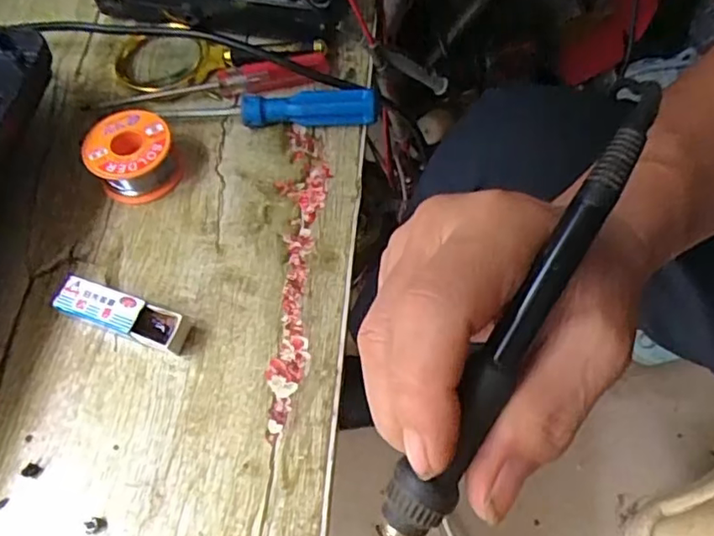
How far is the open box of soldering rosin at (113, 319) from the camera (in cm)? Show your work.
Opposite edges: (59, 290), (186, 338)
Physical span ≈ 7.7 cm
Span in pixels = √((186 - 59)² + (338 - 290)²) = 136 px
Focal length ≈ 590 px
Distance from the camera = focal length · physical span / span in pixels = 590 · 7.7 / 136 = 33.4 cm
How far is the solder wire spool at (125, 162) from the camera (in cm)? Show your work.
Opposite edges: (80, 157), (180, 157)
Physical span ≈ 6.4 cm
Span in pixels = 180 - 80 = 100 px
Distance from the camera = focal length · physical span / span in pixels = 590 · 6.4 / 100 = 37.8 cm
